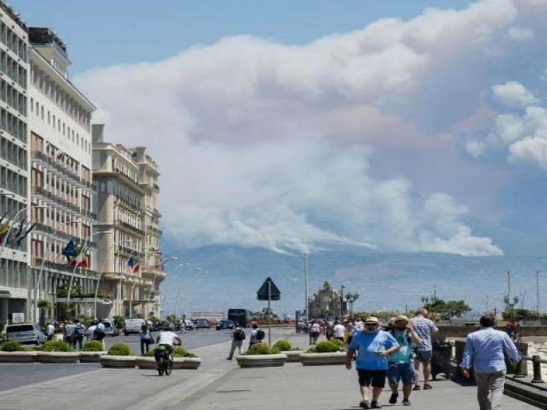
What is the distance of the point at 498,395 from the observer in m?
19.9

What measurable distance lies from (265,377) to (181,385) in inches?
161

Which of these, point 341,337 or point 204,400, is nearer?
point 204,400

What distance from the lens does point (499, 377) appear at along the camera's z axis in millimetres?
19833

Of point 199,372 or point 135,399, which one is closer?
point 135,399

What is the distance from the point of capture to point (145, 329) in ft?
179

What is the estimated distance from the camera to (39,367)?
151 feet

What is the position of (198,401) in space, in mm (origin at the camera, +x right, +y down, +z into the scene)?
(-1570, 4124, 28198)

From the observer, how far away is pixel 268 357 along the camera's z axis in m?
46.5

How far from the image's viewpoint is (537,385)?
2622 cm

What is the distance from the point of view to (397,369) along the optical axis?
25.9m

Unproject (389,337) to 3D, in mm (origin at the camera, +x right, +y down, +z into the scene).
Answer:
(2103, 2401, 24293)

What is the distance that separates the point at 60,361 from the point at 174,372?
8.14 metres

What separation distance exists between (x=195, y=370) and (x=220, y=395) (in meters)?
15.0

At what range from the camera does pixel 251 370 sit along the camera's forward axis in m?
44.6

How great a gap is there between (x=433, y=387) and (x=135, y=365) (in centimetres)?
1635

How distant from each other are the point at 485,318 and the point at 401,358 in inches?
220

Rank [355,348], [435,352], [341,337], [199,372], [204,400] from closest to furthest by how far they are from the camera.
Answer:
[355,348]
[204,400]
[435,352]
[199,372]
[341,337]

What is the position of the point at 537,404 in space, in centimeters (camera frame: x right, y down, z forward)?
(479, 363, 2421)

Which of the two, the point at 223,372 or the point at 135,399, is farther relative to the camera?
the point at 223,372

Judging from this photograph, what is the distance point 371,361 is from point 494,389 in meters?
4.34

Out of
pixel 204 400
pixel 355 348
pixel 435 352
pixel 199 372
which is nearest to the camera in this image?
pixel 355 348

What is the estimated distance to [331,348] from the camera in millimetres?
47397
